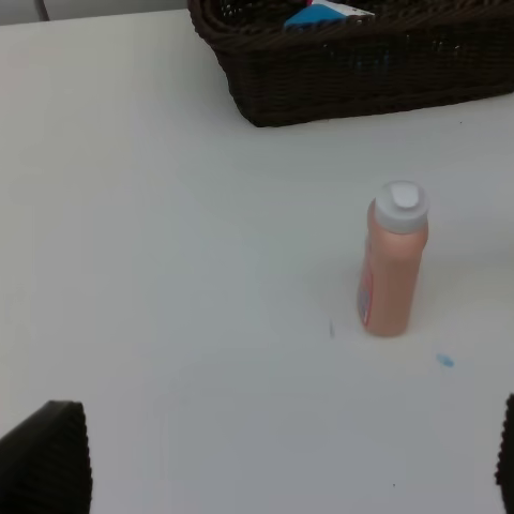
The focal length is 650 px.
alignment move for the dark basket near (424, 53)? Use centimetres. Format: JSON Count left and up as positive.
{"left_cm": -11.3, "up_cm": 2.7}
teleop check: sideways distance from claw to the pink bottle? Use centimetres. Format: JSON Count left as positive.
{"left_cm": -6.3}
how far in front of the tool tip is the dark basket near (424, 53), along the approach
Use centimetres. Format: JSON
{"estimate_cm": 41.5}
